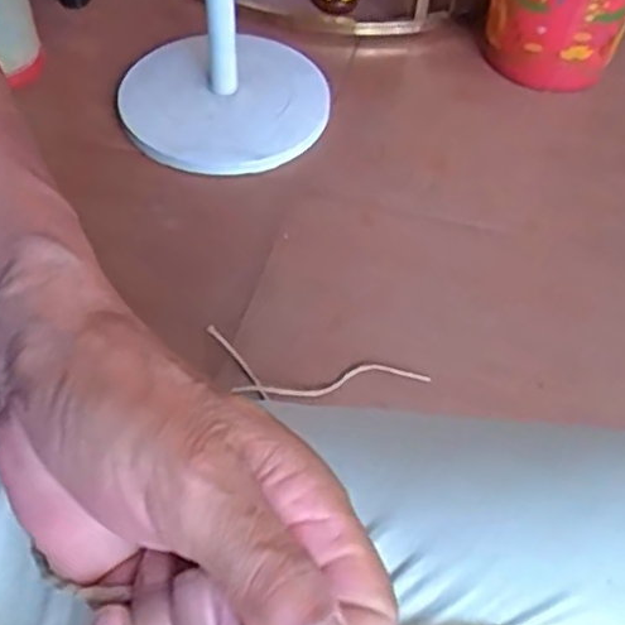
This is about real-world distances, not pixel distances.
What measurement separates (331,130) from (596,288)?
1.373 ft

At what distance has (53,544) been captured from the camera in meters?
0.251

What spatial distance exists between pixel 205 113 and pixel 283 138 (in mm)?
120

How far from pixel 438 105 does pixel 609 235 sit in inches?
12.90

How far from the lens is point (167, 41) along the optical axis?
1190 mm

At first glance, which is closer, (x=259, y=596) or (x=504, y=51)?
(x=259, y=596)

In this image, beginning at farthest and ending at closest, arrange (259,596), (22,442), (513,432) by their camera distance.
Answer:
(513,432) → (22,442) → (259,596)

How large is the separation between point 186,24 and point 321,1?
22.8 centimetres

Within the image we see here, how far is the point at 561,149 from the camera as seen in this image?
3.845 feet

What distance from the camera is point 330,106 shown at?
1.141 meters

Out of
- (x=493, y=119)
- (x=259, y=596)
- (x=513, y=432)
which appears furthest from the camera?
(x=493, y=119)

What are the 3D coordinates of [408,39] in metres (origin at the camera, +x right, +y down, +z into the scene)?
(0.155, -0.441, 1.296)

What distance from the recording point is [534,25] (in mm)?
1162

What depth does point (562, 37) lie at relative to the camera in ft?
3.793

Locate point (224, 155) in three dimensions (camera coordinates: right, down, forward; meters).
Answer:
(-0.117, -0.207, 1.056)

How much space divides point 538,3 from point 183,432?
107.2 centimetres

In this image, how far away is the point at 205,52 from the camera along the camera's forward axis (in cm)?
114.7

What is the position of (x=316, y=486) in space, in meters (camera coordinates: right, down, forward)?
(0.001, 0.053, 0.248)

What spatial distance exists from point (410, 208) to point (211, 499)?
872 mm

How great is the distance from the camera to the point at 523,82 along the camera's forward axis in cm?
124.8

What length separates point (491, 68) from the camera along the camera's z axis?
123.9 centimetres

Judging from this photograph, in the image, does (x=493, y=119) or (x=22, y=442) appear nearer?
(x=22, y=442)
